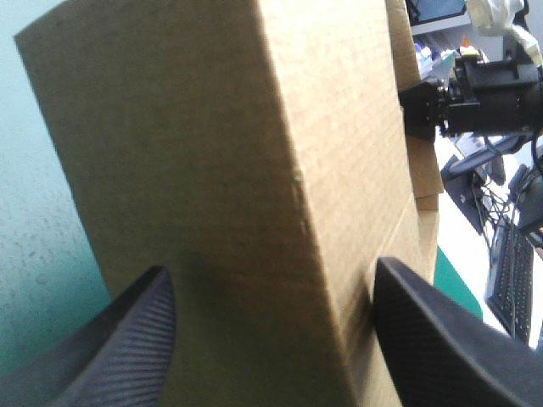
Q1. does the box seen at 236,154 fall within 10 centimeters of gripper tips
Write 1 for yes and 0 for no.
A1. 1

